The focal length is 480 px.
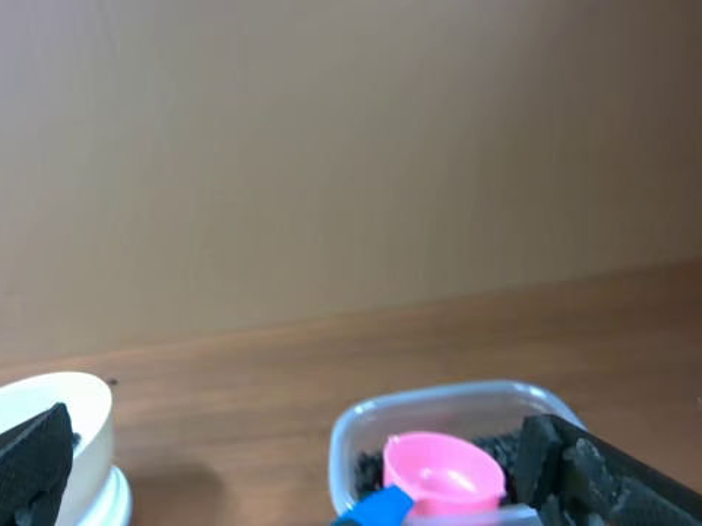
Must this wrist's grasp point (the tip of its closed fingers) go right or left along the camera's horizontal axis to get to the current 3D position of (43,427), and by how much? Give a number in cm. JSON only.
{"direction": "left", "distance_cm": 4.5}

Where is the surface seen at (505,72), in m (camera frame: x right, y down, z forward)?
(0.172, -0.215, 0.552)

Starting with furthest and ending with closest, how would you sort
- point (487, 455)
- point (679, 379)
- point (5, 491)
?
1. point (679, 379)
2. point (487, 455)
3. point (5, 491)

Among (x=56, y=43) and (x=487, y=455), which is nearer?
(x=487, y=455)

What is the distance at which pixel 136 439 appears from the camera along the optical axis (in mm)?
465

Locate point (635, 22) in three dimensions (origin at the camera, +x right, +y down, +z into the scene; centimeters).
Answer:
(30.6, -26.1, 54.3)

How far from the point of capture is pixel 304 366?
0.550 meters

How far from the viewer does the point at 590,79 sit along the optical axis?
56.2 cm

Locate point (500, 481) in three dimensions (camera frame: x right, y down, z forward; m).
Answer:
(0.091, 0.135, 0.302)

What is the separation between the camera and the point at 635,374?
1.518 feet

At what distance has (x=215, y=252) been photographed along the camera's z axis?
60.9 centimetres

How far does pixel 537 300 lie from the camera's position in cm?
61.9

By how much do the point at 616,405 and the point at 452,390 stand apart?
0.169m

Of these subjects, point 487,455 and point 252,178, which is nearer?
point 487,455

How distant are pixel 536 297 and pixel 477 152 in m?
0.199

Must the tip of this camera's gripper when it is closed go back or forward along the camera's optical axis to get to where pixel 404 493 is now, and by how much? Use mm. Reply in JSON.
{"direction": "forward", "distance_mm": 178}

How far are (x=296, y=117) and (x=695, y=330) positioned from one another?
0.478m

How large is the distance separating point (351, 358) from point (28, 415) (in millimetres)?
330

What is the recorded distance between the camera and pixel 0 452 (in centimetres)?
6.7

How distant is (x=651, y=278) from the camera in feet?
2.069

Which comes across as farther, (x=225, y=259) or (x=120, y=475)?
(x=225, y=259)

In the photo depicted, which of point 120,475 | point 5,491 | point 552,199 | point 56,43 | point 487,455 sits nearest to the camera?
point 5,491

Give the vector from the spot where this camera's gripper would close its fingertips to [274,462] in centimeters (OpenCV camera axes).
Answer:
(-5.8, 14.1, 31.9)

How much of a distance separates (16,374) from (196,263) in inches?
12.40

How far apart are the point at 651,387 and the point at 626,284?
211mm

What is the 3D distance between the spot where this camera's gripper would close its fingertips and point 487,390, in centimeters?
29.0

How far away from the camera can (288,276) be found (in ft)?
2.058
